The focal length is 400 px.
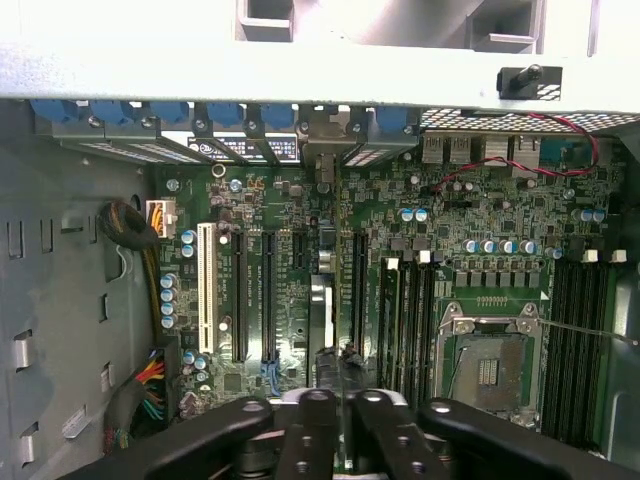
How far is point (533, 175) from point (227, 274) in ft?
0.67

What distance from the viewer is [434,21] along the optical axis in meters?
0.27

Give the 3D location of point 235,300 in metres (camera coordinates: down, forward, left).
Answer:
(0.038, 0.266, 0.056)

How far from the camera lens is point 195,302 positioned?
0.878ft

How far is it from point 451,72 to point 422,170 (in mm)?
153

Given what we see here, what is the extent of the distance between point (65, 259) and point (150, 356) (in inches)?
3.73

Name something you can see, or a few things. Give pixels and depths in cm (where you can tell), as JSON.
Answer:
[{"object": "empty CPU socket", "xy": [490, 365], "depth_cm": 28.0}, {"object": "gpu", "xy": [321, 300]}, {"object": "mobo", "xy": [285, 195], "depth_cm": 26.4}]

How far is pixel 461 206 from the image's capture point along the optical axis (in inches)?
10.45

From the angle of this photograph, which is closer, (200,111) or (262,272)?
(200,111)

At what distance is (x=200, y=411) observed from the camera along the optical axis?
0.28 meters

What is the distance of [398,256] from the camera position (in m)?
0.27

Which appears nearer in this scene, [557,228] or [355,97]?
[355,97]

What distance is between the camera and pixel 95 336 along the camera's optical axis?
0.20 meters

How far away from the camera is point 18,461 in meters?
0.15

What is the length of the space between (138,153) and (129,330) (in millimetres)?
109

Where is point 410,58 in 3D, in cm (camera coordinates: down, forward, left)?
(-5.3, 11.2, -2.6)

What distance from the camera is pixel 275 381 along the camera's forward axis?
273 mm

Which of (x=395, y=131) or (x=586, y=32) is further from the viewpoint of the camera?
(x=586, y=32)
